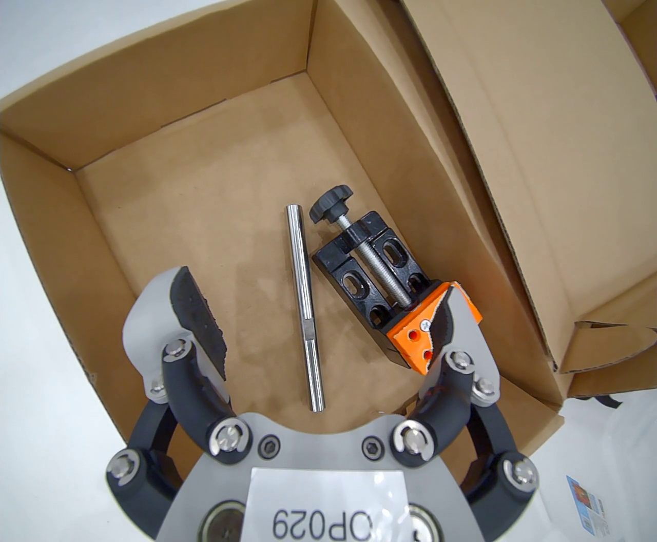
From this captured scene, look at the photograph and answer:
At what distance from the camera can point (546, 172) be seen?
16.7cm

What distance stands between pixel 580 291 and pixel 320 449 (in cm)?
21.7

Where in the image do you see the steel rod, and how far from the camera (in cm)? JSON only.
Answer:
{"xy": [302, 283], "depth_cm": 17.9}

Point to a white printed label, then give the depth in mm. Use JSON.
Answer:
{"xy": [321, 508], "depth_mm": 47}

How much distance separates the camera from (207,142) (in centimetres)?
18.8

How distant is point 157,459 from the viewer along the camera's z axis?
6.9 centimetres

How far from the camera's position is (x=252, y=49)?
16.4 cm

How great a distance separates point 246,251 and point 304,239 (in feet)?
0.15

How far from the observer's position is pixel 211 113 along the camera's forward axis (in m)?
0.19

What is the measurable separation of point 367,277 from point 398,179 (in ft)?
0.25

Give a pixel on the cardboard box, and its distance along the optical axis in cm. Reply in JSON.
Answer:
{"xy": [180, 101], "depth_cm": 17.0}

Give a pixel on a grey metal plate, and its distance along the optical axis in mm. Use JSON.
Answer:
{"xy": [319, 453], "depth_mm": 57}

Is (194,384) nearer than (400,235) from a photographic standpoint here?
Yes

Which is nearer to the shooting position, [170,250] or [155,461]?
[155,461]

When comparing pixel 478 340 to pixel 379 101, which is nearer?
pixel 478 340

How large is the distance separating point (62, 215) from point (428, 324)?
0.23m

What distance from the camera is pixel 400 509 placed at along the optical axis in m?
0.05

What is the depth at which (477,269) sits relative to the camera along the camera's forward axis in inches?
6.09

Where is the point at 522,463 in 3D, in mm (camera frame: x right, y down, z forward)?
(57, 52, 62)

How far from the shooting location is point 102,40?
7.16 inches

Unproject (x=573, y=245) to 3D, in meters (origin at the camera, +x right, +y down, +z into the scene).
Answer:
(0.186, -0.022, 0.165)
